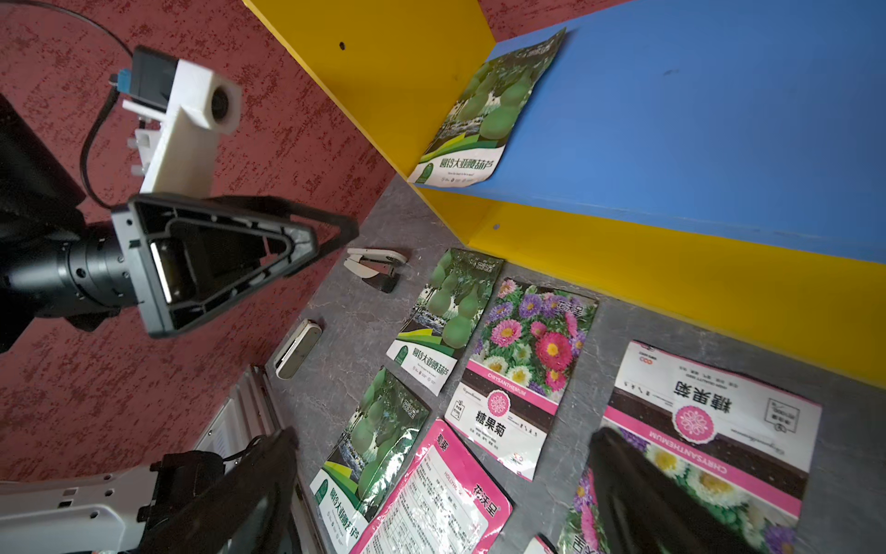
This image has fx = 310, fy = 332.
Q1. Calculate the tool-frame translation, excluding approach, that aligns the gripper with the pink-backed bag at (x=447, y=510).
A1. right by 0.4 inches and down by 9.6 inches

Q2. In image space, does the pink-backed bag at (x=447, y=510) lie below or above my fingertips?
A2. below

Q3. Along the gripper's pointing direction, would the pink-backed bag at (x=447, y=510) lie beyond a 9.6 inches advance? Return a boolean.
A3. false

